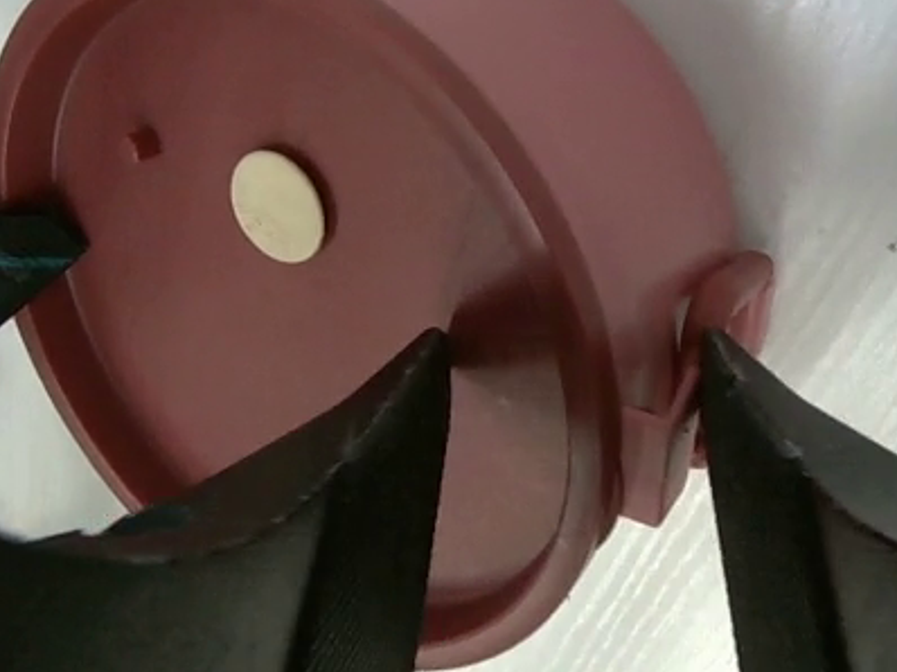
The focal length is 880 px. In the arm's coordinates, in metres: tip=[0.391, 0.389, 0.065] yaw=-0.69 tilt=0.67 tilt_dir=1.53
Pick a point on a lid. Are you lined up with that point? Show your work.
Lid: at (287, 204)
Going straight down, the gripper lands at: (570, 350)
Error right in the image ≈ -0.049 m
Error up in the image ≈ 0.023 m
Image right, in the arm's axes = (cos(yaw), sin(yaw)) = (cos(-0.69), sin(-0.69)) = (0.771, -0.637)
Image up, in the arm's axes = (-sin(yaw), cos(yaw)) = (0.637, 0.771)
Move = error right * image right + error up * image up = -0.049 * (0.771, -0.637) + 0.023 * (0.637, 0.771) = (-0.023, 0.049) m
Goal = tip + move = (0.391, 0.389) + (-0.023, 0.049) = (0.368, 0.438) m
Distance to move = sqrt((-0.023)^2 + 0.049^2) = 0.054 m
Lined up (within 0.02 m)? 0.054 >= 0.02, so no
